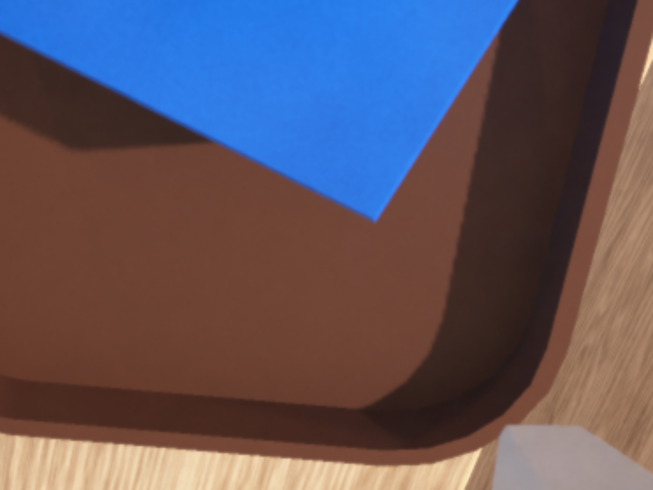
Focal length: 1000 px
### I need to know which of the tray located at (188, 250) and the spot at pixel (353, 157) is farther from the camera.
the tray located at (188, 250)

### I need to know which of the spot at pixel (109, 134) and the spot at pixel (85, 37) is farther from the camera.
the spot at pixel (109, 134)

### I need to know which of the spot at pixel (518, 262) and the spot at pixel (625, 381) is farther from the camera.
the spot at pixel (625, 381)

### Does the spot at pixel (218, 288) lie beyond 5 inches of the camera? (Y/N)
Y

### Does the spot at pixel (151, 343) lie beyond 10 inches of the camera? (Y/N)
N

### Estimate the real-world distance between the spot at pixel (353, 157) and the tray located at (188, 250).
roughly 2.3 inches

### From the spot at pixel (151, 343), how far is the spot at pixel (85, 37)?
roughly 3.2 inches

